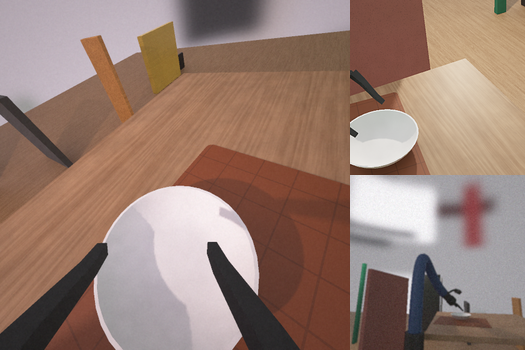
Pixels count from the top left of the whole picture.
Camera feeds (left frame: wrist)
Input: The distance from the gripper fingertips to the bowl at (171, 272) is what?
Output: 2.7 inches
